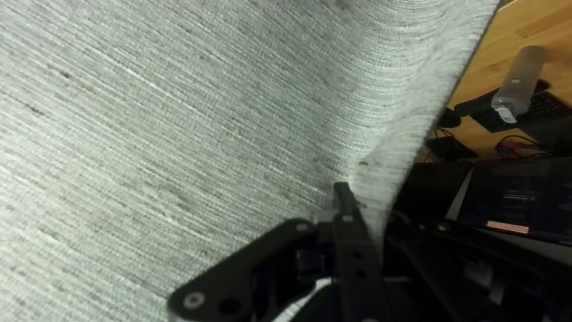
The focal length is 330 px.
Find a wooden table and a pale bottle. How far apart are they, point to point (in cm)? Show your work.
Wooden table: at (536, 27), depth ≈ 93.6 cm
Pale bottle: at (520, 80), depth ≈ 97.3 cm
Gap across the image ≈ 14.5 cm
Depth gap = 97.3 - 93.6 = 3.7 cm
Straight-line distance = √(gap across the image² + depth gap²) = √(14.5² + 3.7²) = 15.0 cm
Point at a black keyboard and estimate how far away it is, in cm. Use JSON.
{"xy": [545, 108], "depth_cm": 121.5}
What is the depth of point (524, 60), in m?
0.999
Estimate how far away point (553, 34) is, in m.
0.928
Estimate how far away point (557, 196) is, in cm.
113.0
